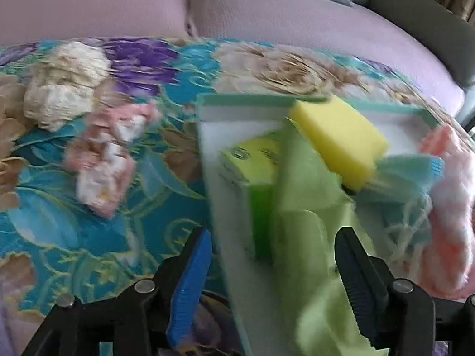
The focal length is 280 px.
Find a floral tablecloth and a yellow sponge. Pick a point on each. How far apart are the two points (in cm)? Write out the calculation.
Floral tablecloth: at (59, 235), depth ≈ 14.3 cm
Yellow sponge: at (338, 138), depth ≈ 19.3 cm
Gap in the image plane ≈ 20.2 cm
Depth gap = 19.3 - 14.3 = 5.0 cm
Straight-line distance = √(gap in the image plane² + depth gap²) = √(20.2² + 5.0²) = 20.8 cm
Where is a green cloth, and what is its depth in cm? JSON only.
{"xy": [317, 267], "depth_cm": 13.7}
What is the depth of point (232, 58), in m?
0.341
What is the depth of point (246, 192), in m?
0.159
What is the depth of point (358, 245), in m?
0.096
